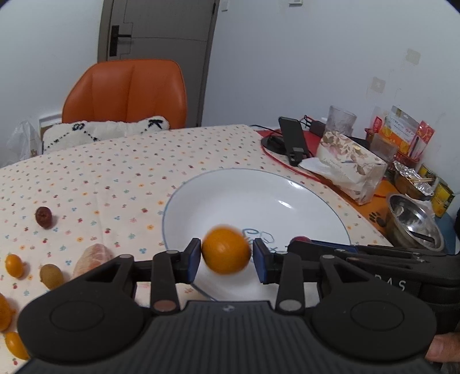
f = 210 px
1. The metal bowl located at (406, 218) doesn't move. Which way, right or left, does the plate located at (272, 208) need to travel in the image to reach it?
right
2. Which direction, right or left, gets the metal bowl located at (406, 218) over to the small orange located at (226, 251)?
left
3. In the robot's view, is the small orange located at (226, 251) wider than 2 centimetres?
yes
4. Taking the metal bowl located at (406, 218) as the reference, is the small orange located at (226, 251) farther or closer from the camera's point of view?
closer
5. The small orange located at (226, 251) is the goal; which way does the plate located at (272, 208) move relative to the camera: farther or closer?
closer
